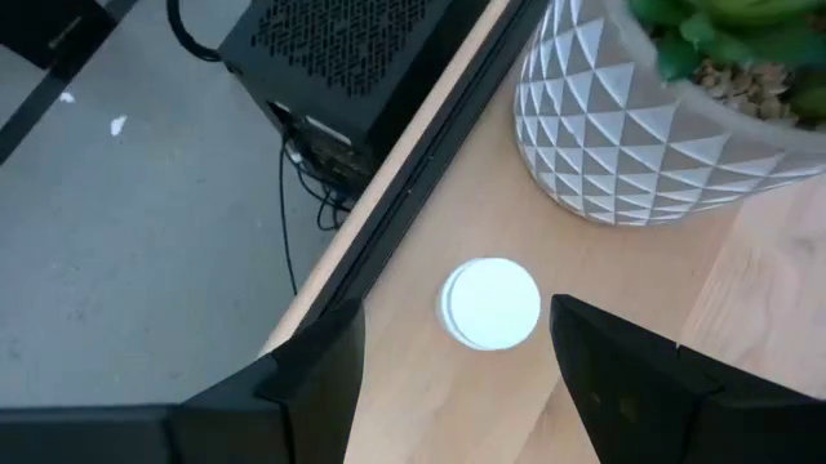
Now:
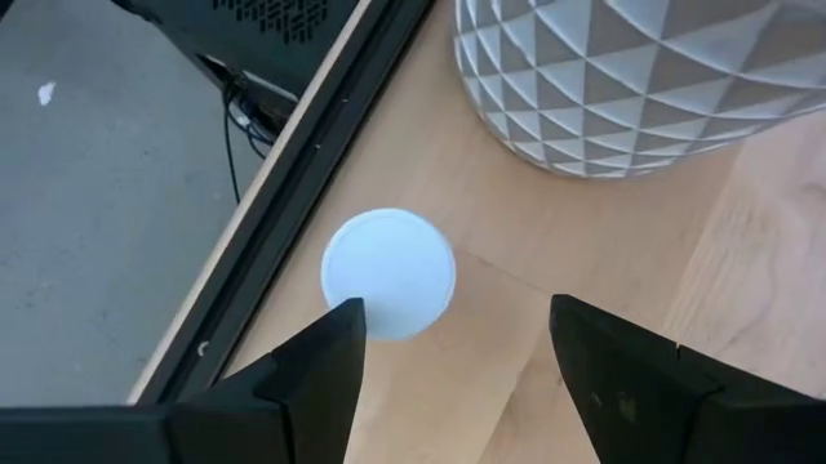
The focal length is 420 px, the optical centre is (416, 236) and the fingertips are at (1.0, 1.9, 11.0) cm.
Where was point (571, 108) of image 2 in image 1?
[606, 176]
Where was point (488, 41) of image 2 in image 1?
[548, 126]
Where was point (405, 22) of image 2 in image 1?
[478, 102]
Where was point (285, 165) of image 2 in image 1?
[384, 206]
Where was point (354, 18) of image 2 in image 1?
[437, 95]
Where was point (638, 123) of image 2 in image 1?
[654, 188]
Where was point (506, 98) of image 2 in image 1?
[557, 164]
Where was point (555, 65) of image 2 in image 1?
[598, 148]
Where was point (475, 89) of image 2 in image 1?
[532, 154]
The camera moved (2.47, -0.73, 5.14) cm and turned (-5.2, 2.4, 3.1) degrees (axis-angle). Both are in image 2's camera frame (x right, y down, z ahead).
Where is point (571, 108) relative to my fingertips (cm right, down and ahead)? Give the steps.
Same point in image 1: (606, 176)
Lens distortion: small
Without the rotation = (606, 176) rotated by (5.2, -2.4, -3.1) degrees = (584, 128)
Parallax in y = 128 - 108 = 20 px
Pixels from centre = 128 - 236 = -108 px
Depth = (focal length * move down - pixels from centre * move ahead) / parallax = (420 * (-0.73) - (-108) * 5.14) / 20 = (-306.6 - (-555.12)) / 20 = 248.52 / 20 = 12.4 cm
Right of the camera = (x - centre x) * depth / focal length = (571 - 416) * 12.4 / 420 = 4.6 cm
Down from the camera = (y - centre y) * depth / focal length = (108 - 236) * 12.4 / 420 = -3.8 cm
From the fingertips = (right, down, depth) - fingertips = (4.6, -3.8, 12.4) - (1.0, 1.9, 11.0) = (3.6, -5.7, 1.4) cm
If I closed now, would that point be between the fingertips? no
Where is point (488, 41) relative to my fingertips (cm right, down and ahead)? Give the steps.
Same point in image 1: (548, 126)
Lens distortion: small
Without the rotation = (548, 126) rotated by (5.2, -2.4, -3.1) degrees = (525, 79)
Parallax in y = 79 - 41 = 38 px
Pixels from centre = 79 - 236 = -157 px
Depth = (focal length * move down - pixels from centre * move ahead) / parallax = (420 * (-0.73) - (-157) * 5.14) / 38 = (-306.6 - (-806.98)) / 38 = 500.38 / 38 = 13.2 cm
Right of the camera = (x - centre x) * depth / focal length = (488 - 416) * 13.2 / 420 = 2.3 cm
Down from the camera = (y - centre y) * depth / focal length = (41 - 236) * 13.2 / 420 = -6.1 cm
From the fingertips = (right, down, depth) - fingertips = (2.3, -6.1, 13.2) - (1.0, 1.9, 11.0) = (1.3, -8.0, 2.2) cm
If I closed now, would that point be between the fingertips? no
